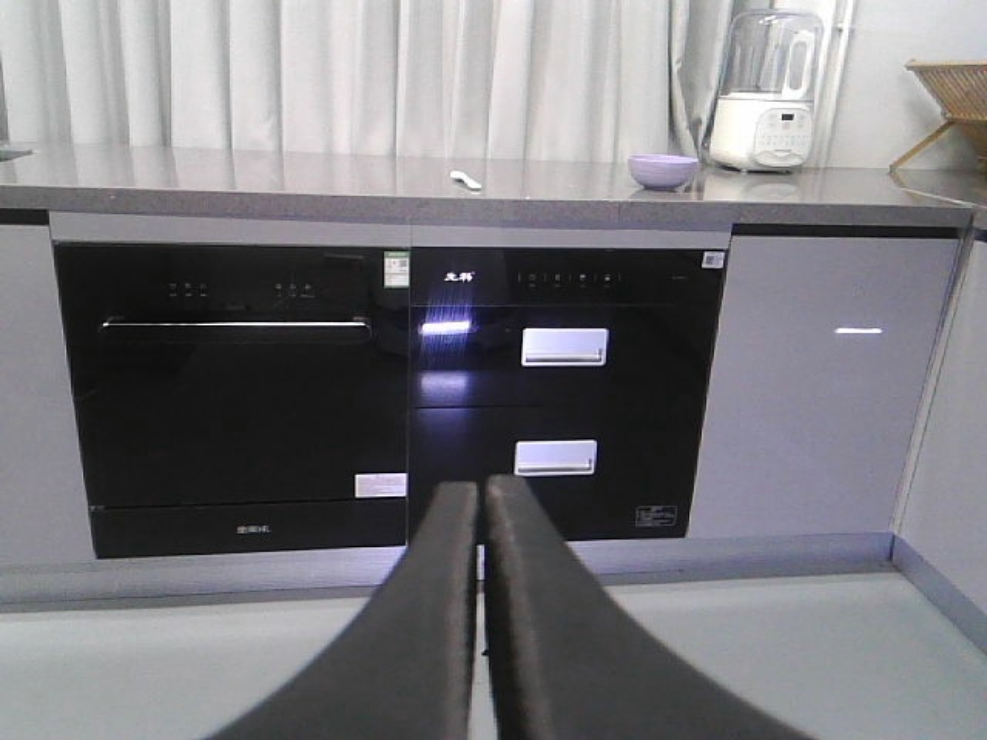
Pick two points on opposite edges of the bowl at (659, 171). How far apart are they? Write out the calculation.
Real size ~ 12.4 cm
Edges: (631, 171), (696, 171)
Apparent size = 696 - 631 = 65 px
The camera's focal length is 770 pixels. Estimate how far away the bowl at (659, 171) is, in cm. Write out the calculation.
Depth = focal length * real size / apparent size = 770 * 12.4 / 65 = 146.9 cm
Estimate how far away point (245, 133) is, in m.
1.768
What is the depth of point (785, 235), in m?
1.385
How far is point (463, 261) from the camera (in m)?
1.313
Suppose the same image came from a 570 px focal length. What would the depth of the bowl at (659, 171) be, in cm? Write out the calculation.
Depth = focal length * real size / apparent size = 570 * 12.4 / 65 = 108.7 cm
